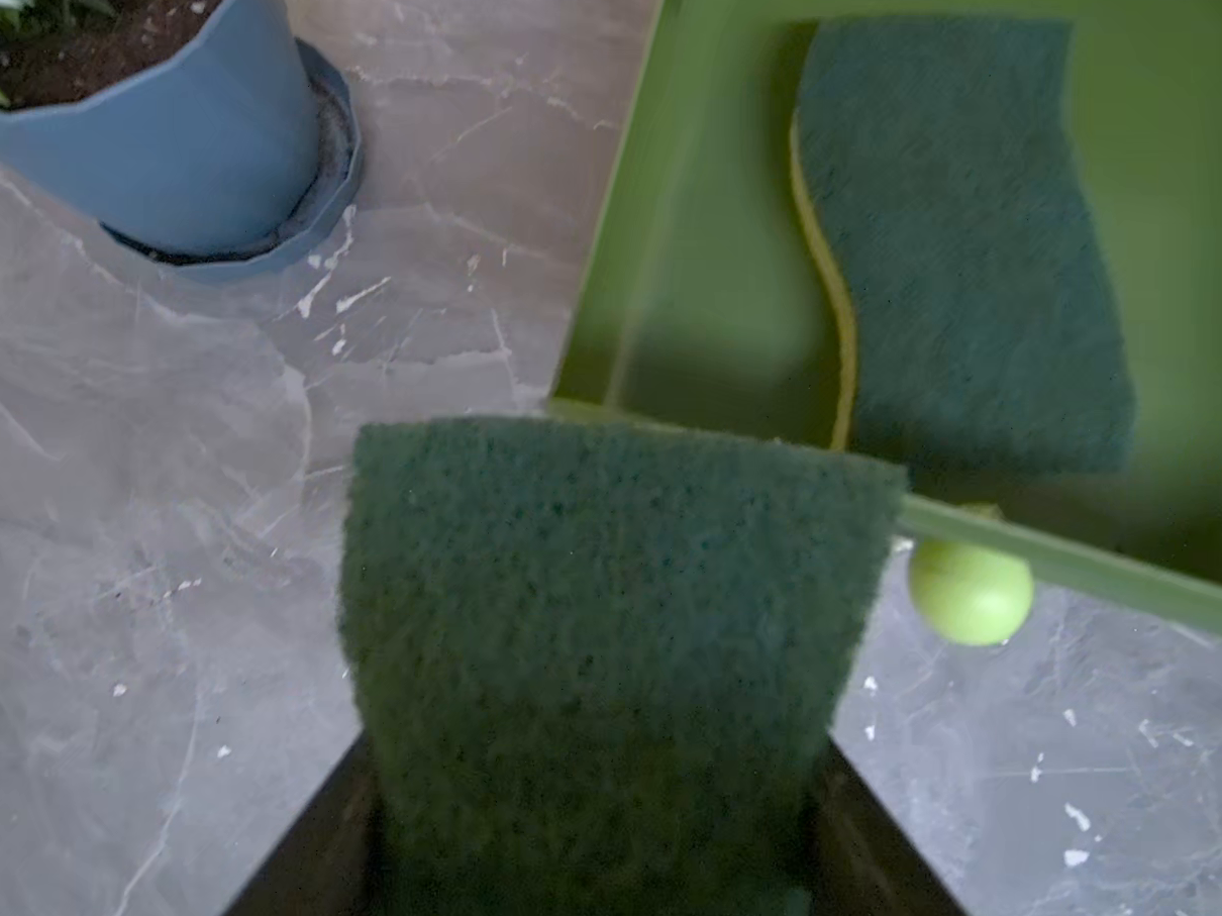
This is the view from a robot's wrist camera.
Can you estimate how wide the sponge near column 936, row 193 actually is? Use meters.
0.066 meters
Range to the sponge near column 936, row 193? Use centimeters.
17.0 centimeters
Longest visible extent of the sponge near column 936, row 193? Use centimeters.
11.0 centimeters
